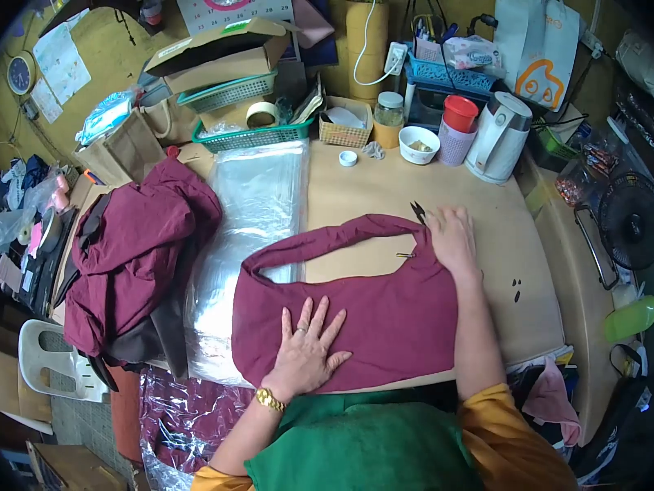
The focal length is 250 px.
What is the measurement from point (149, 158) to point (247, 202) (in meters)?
0.376

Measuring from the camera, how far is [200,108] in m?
0.494

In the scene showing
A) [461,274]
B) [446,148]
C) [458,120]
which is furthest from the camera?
[446,148]

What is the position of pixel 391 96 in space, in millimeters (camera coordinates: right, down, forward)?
(152, -350, 503)

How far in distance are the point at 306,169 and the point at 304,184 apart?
4.3 cm

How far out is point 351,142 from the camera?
0.588m

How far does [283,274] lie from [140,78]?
2.352 feet

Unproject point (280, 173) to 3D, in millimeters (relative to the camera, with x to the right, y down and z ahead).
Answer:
(-106, -166, 556)

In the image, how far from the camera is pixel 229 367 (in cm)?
38.8

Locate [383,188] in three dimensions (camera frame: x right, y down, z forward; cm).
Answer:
(12.6, -12.8, 54.7)

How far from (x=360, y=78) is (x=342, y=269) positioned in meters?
0.487

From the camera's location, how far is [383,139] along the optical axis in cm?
58.2

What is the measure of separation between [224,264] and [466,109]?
0.614 meters

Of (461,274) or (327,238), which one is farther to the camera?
(327,238)

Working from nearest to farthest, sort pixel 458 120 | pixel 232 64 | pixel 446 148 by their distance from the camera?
pixel 232 64 → pixel 458 120 → pixel 446 148

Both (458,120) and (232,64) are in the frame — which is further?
(458,120)

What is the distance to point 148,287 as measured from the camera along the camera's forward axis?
0.319 metres

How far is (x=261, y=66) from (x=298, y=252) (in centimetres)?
39.4

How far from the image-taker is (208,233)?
470 millimetres

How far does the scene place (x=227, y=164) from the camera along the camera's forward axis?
582 millimetres

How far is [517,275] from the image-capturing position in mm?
419

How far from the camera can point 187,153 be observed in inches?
26.18
